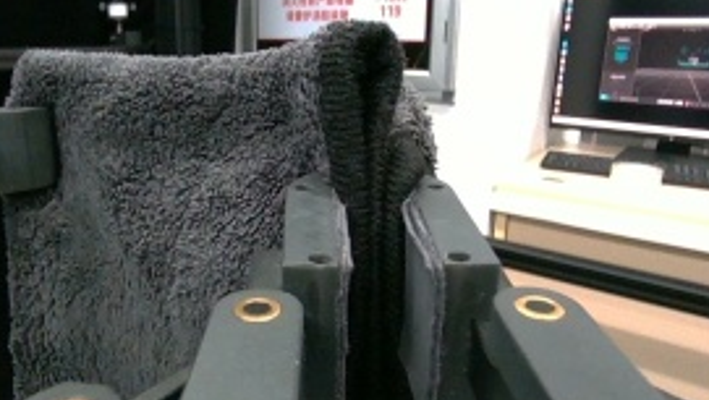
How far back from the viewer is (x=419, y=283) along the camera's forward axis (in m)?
0.09

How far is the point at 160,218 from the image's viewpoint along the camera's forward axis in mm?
149

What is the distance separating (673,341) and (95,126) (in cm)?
132.4

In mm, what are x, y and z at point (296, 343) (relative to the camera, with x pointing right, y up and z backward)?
(-6, -16, -63)

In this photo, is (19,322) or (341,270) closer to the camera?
(341,270)

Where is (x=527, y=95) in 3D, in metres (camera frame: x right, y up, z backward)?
(0.429, 0.263, -1.446)

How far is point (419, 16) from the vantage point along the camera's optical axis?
50.78 inches

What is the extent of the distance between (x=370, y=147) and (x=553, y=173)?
1.38 meters

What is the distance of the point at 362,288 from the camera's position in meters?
0.10

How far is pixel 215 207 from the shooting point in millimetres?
135

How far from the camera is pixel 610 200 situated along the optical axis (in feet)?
4.03

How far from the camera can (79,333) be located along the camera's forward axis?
170 millimetres

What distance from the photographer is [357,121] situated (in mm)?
96

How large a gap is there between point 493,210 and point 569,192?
0.547 feet

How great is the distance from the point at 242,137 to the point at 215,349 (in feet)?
0.26

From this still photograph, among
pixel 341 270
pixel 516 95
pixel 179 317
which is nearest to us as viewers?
pixel 341 270

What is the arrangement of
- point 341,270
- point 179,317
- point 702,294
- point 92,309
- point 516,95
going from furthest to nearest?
point 516,95 > point 702,294 > point 92,309 > point 179,317 > point 341,270

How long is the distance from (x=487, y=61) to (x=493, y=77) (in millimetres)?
46

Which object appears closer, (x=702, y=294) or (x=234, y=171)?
(x=234, y=171)

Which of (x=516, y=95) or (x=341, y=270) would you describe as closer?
(x=341, y=270)

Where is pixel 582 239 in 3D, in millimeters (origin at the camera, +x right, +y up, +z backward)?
(477, -82, -1234)

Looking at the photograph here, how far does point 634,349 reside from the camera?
1266 mm

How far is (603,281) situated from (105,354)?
2.923 ft
